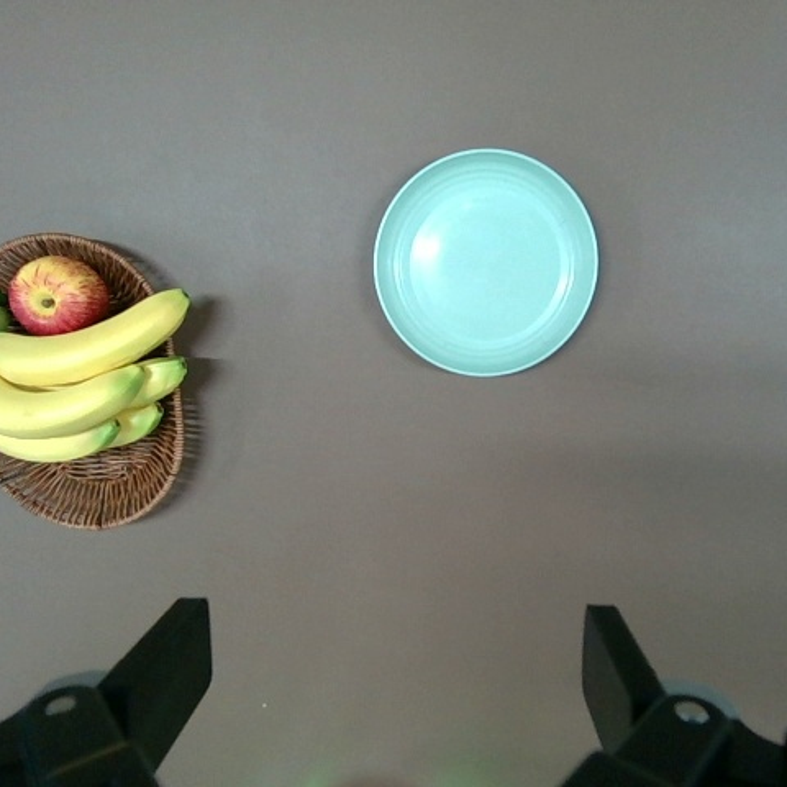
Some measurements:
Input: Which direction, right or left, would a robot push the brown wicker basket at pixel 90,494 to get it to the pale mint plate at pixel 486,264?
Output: Right
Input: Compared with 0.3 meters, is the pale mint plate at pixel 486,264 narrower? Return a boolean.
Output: True
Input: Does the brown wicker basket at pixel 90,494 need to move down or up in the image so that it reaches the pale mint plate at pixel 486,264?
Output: Up
